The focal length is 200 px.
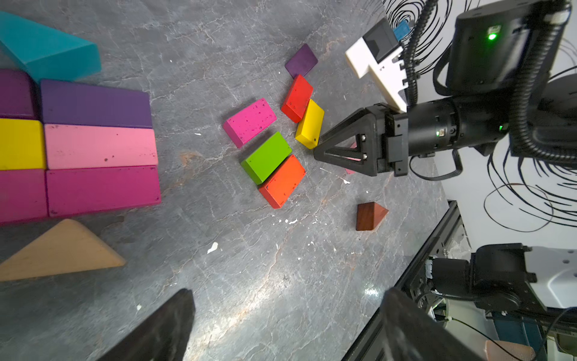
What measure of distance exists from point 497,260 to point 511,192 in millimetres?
327

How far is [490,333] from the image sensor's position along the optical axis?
0.566 meters

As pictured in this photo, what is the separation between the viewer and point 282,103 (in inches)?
10.85

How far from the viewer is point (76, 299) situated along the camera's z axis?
0.438 feet

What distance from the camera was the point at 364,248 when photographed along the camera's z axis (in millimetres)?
319

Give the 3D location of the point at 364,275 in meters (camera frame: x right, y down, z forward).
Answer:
(0.118, 0.132, 0.306)

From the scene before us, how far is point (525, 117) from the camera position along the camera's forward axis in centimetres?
18.3

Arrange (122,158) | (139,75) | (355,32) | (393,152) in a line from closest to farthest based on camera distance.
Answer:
(122,158)
(139,75)
(393,152)
(355,32)

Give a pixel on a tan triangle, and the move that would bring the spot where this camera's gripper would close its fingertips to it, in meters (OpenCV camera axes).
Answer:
(59, 253), offset (-0.128, -0.013, 0.018)

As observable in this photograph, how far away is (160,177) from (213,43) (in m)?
0.156

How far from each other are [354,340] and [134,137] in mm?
332

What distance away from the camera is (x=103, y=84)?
16.4 centimetres

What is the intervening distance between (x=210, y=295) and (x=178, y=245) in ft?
0.167

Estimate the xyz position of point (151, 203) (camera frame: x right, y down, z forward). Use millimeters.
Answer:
(-106, 16, 159)

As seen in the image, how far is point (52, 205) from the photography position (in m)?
0.126

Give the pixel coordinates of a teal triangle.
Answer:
(47, 47)

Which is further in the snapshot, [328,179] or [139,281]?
[328,179]

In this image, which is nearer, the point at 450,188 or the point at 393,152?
the point at 393,152

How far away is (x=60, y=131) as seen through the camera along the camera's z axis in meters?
0.134
